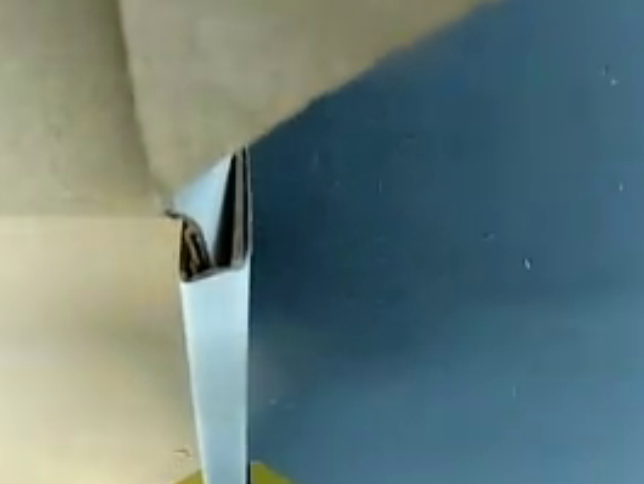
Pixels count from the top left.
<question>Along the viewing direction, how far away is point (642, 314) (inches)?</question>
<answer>It's roughly 6.6 inches from the lens.</answer>
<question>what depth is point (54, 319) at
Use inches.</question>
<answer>3.6 inches, roughly.</answer>
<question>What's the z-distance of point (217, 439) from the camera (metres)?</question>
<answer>I'd say 0.060 metres.</answer>
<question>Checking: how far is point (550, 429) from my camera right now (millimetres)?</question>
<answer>179 millimetres, roughly.</answer>
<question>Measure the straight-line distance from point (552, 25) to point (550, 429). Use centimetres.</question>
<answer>I'd say 14.5 centimetres.</answer>
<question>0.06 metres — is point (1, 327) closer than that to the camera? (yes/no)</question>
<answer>No</answer>
